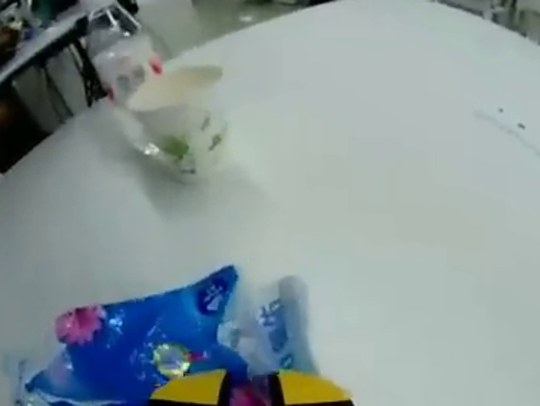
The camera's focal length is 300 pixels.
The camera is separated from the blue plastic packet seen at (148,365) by 129 mm.
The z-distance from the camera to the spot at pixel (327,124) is 283 mm.
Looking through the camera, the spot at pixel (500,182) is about 211 mm away.
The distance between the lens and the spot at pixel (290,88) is 340 mm.
